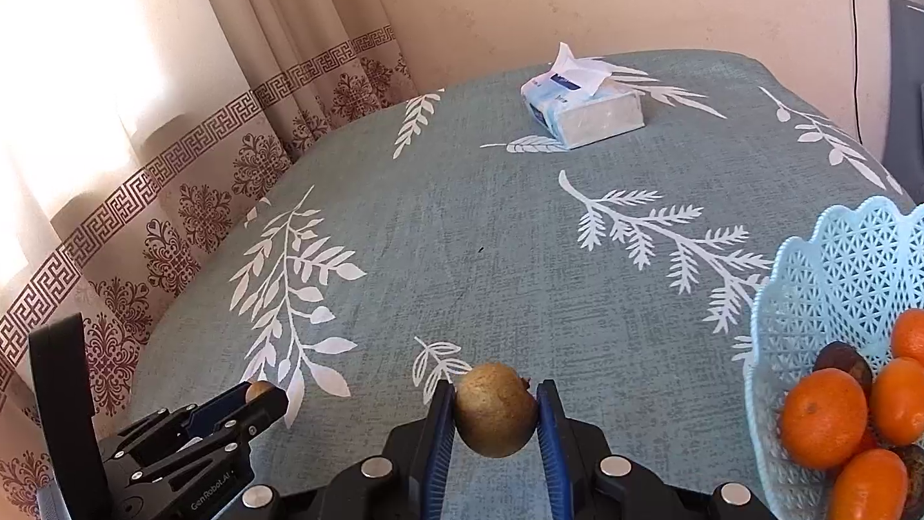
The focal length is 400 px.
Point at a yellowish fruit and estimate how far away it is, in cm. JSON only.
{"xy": [494, 408], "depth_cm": 10.6}
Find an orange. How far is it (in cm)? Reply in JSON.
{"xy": [824, 413], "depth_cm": 9.9}
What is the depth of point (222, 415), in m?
0.196
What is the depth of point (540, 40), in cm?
97.1
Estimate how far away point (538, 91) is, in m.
0.392
